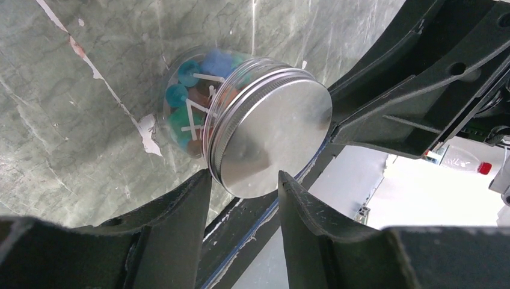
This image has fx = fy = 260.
What distance separates the silver screw lid at <270, 135> from the camera?
Roughly 142 mm from the viewpoint.
hand lined up w/ the silver screw lid at <270, 135> to within 10 mm?
No.
